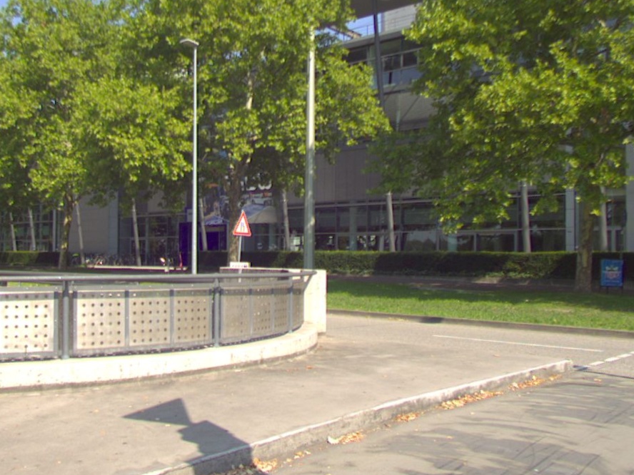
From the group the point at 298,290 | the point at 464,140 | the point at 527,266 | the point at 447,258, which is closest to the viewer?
the point at 298,290

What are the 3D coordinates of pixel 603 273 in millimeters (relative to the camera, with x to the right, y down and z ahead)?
(9246, 1156, 25430)

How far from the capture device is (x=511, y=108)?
19077 millimetres

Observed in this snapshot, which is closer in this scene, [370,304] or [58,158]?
[370,304]

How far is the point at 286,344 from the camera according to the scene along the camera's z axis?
27.9 feet

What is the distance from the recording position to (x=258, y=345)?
7.94 meters

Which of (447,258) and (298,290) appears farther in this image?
(447,258)

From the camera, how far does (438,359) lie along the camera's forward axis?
940cm

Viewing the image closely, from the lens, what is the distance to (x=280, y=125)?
93.6 feet

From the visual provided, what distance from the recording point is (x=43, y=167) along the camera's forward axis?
3302 cm

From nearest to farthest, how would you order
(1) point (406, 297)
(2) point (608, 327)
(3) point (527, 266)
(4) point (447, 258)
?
1. (2) point (608, 327)
2. (1) point (406, 297)
3. (3) point (527, 266)
4. (4) point (447, 258)

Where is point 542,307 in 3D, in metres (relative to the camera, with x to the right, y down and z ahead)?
(6.09, 1.87, 20.97)

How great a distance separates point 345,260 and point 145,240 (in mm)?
32616

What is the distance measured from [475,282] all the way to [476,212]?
38.1ft

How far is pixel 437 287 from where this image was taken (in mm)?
29227

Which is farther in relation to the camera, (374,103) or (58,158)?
(58,158)

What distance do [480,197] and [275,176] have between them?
63.8 feet

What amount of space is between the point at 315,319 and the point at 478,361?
2.92m

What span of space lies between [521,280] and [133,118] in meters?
17.4

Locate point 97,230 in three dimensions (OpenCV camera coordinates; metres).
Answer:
(-21.24, -0.73, 66.73)

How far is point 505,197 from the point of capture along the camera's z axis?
68.1 feet

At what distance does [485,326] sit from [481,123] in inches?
225

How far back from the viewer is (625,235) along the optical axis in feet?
135
